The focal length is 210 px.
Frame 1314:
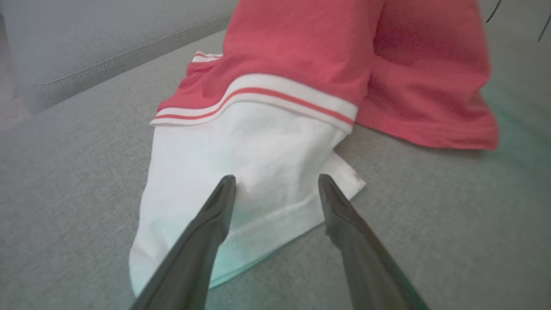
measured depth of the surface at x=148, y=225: 4in
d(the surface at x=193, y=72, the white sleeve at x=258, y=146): 4in
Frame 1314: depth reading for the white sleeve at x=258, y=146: 5in
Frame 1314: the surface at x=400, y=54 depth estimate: 6in
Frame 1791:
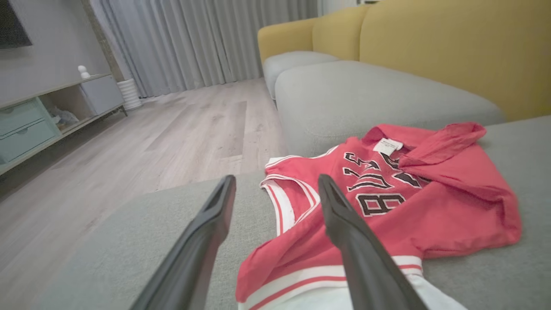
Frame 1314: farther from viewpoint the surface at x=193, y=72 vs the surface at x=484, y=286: the surface at x=193, y=72
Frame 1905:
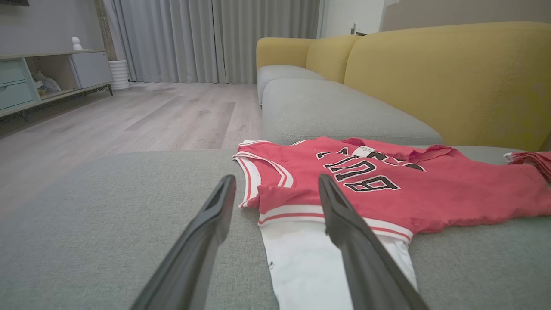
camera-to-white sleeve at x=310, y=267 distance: 7in
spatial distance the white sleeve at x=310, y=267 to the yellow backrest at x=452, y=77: 34in
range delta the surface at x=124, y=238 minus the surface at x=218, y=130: -51in
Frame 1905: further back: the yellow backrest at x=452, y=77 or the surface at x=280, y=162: the yellow backrest at x=452, y=77
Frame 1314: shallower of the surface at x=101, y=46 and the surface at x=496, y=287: the surface at x=496, y=287
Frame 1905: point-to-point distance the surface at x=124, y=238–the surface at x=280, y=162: 9in
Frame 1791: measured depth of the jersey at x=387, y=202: 9in
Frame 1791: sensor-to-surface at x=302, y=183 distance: 11in
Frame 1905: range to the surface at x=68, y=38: 82in
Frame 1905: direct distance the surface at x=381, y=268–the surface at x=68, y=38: 130in
